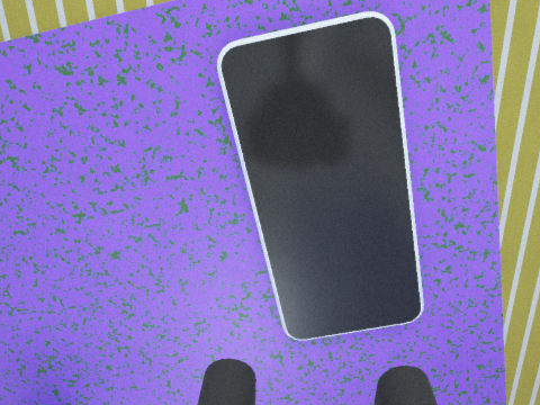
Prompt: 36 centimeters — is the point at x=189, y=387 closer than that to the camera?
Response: yes

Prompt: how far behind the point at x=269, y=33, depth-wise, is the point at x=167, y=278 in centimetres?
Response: Close to 5.3 centimeters.

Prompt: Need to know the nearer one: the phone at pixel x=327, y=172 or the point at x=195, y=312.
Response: The phone at pixel x=327, y=172 is nearer the lens.

